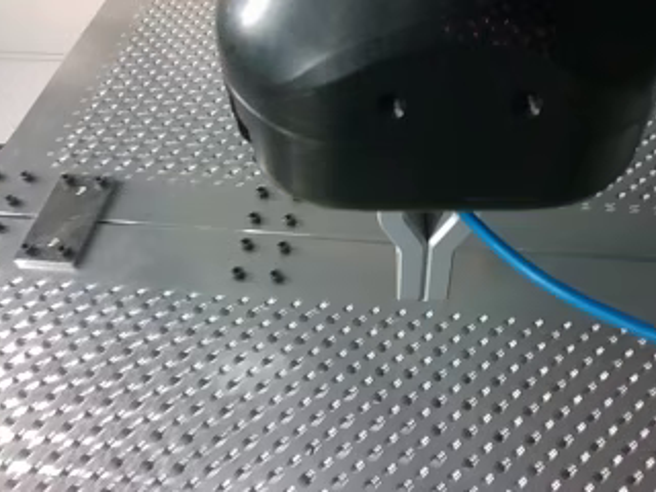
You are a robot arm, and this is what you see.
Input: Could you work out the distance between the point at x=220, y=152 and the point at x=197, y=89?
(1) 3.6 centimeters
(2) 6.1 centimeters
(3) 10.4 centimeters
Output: (3) 10.4 centimeters
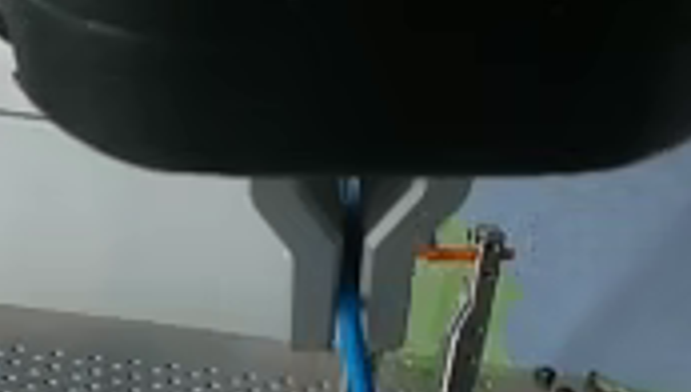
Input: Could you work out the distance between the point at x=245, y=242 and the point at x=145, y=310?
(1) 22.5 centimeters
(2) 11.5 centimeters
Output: (2) 11.5 centimeters
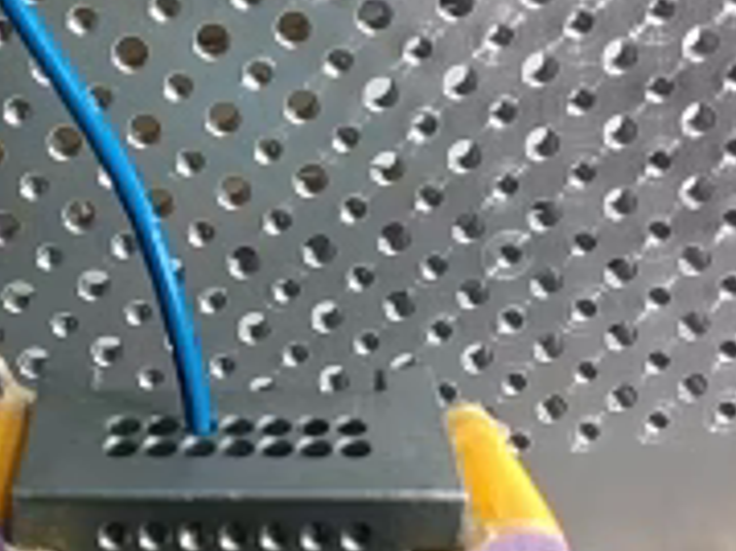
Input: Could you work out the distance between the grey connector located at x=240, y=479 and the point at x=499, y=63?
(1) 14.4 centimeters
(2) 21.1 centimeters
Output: (2) 21.1 centimeters
